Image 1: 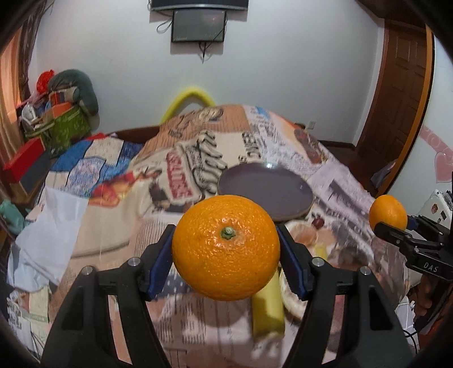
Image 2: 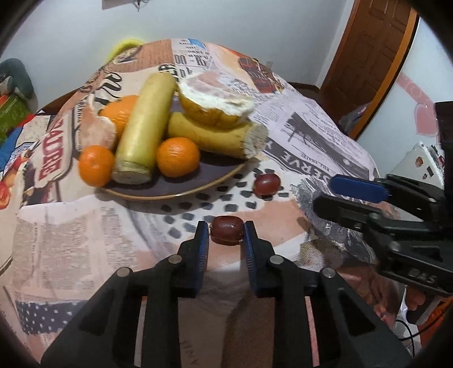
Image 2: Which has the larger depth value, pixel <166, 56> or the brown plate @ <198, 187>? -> Of pixel <166, 56> and the brown plate @ <198, 187>, the one with the larger depth is pixel <166, 56>.
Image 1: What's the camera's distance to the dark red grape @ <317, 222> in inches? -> The dark red grape @ <317, 222> lies at roughly 11.0 inches from the camera.
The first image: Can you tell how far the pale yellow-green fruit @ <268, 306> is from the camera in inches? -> The pale yellow-green fruit @ <268, 306> sits 6.1 inches from the camera.
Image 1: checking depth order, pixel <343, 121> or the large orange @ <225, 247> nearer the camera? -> Between pixel <343, 121> and the large orange @ <225, 247>, the one that comes first in depth is the large orange @ <225, 247>.
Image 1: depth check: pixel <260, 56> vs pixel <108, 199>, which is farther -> As for pixel <260, 56> and pixel <108, 199>, the farther away is pixel <260, 56>.
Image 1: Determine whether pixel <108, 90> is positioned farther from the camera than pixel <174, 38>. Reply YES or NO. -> YES
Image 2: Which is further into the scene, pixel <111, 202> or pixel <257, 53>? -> Of pixel <111, 202> and pixel <257, 53>, the camera is farther from pixel <257, 53>.
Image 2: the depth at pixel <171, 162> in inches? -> The depth of pixel <171, 162> is 5.1 inches.
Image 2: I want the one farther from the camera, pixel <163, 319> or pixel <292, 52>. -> Between pixel <163, 319> and pixel <292, 52>, the one lying at greater depth is pixel <292, 52>.
